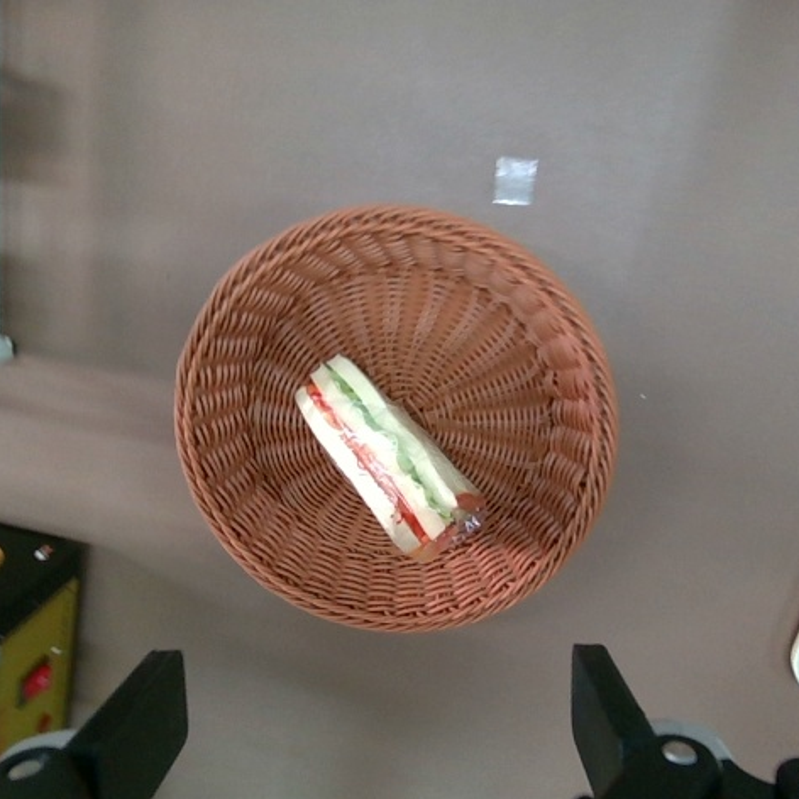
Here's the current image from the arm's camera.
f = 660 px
Give a pixel on the basket, and its distance along the optical axis in m. Answer 'null' if you can't see it.
=> (554,364), 0.450 m
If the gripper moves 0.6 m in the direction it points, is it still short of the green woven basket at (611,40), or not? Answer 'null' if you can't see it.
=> null
how much further forward from the gripper tips to the sandwich
(in m)
Answer 'null' if you can't see it.
=> I'd say 0.242 m.
